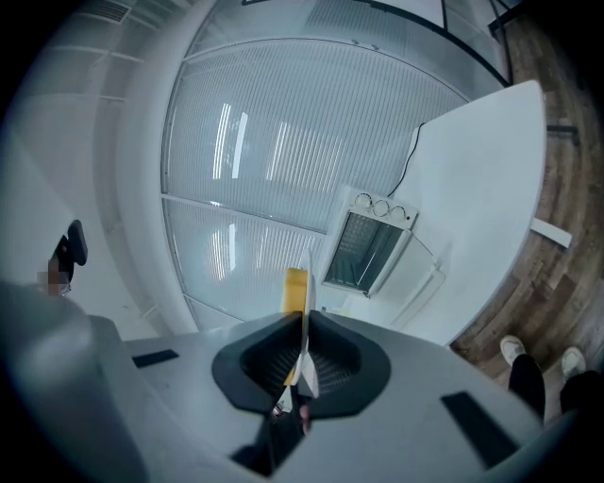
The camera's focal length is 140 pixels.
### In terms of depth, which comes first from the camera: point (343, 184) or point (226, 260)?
Point (343, 184)

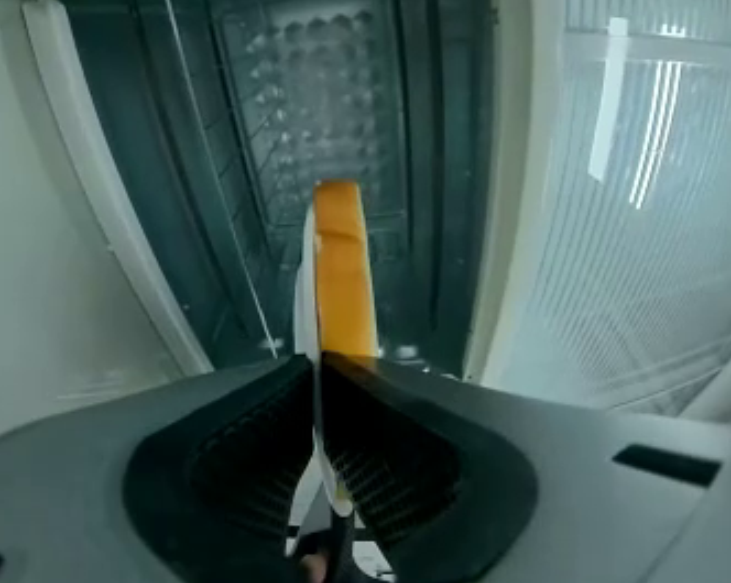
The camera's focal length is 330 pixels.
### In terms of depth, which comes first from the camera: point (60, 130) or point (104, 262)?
Point (60, 130)

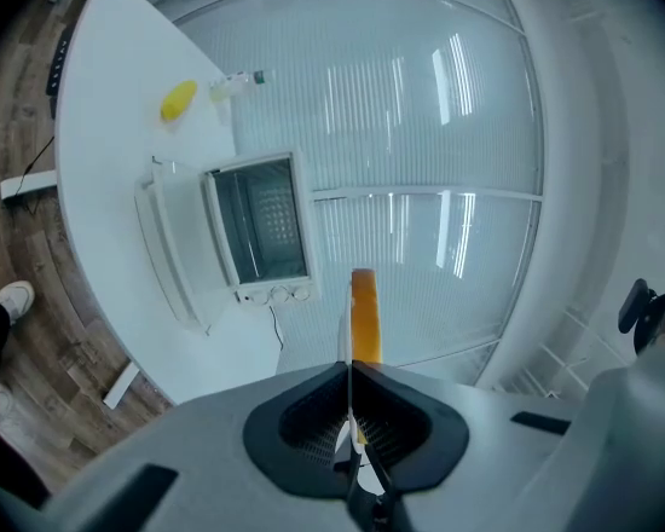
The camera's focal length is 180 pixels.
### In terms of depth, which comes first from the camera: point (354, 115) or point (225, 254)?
Point (225, 254)

